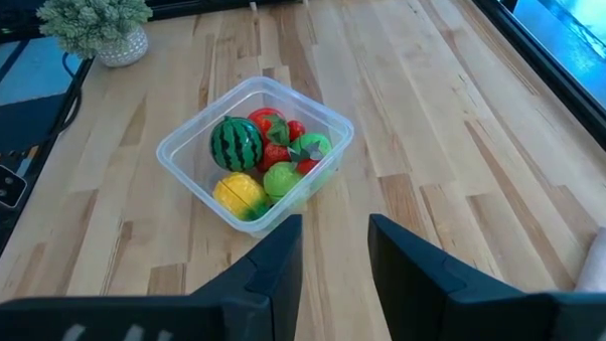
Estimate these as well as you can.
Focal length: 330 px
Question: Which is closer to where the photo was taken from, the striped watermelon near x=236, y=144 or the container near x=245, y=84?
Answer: the striped watermelon

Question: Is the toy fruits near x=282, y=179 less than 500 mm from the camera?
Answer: yes

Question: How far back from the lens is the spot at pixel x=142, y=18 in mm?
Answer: 580 mm

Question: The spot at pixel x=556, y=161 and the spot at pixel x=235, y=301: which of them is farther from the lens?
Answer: the spot at pixel x=556, y=161

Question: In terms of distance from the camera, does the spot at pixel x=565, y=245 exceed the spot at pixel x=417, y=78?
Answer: no

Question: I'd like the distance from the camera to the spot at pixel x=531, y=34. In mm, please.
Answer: 530 mm

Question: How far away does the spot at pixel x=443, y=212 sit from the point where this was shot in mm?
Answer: 366 mm

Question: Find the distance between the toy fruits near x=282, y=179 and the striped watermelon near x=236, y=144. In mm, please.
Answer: 67 mm

